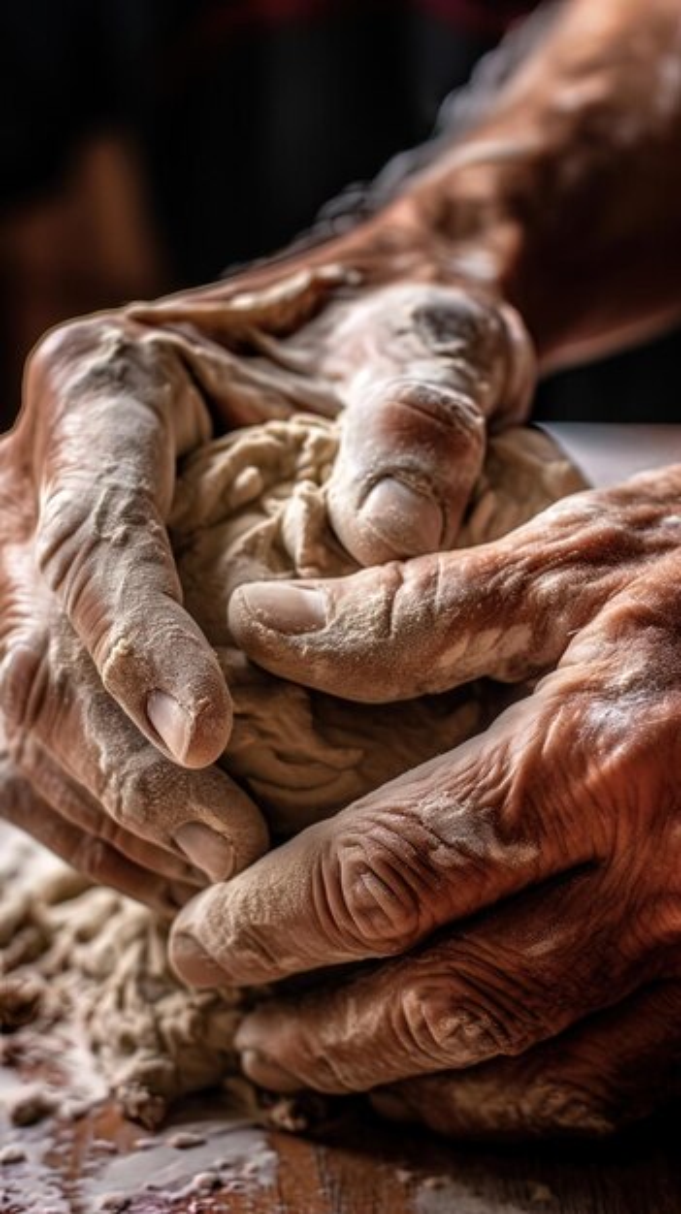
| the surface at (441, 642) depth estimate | 491mm |
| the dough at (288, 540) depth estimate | 530mm |
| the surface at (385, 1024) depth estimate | 497mm |
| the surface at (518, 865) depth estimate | 476mm |
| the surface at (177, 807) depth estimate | 492mm |
